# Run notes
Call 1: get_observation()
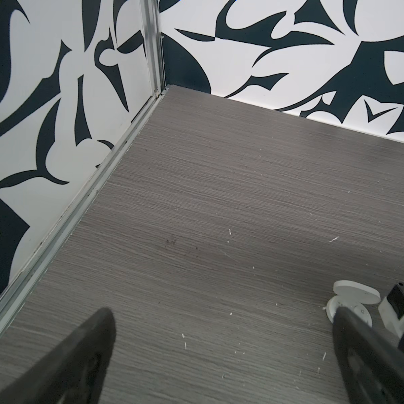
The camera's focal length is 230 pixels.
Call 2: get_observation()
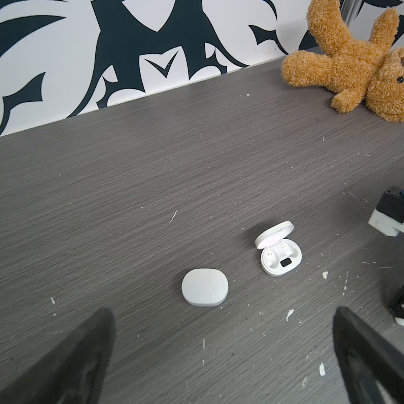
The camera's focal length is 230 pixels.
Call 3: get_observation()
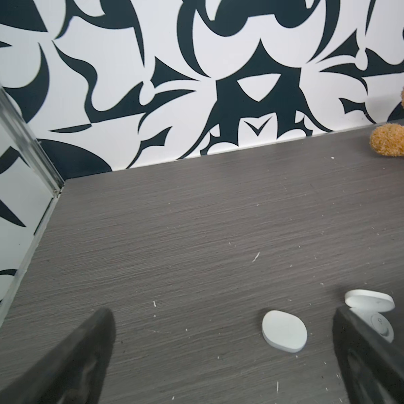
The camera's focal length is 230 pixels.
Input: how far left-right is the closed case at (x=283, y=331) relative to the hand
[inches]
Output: 3.5 inches to the right.
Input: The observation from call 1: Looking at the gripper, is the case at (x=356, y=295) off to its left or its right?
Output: Right.
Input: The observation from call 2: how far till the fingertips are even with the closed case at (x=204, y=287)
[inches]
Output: 5.7 inches.
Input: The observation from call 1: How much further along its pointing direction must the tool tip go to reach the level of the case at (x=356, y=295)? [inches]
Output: 6.1 inches.
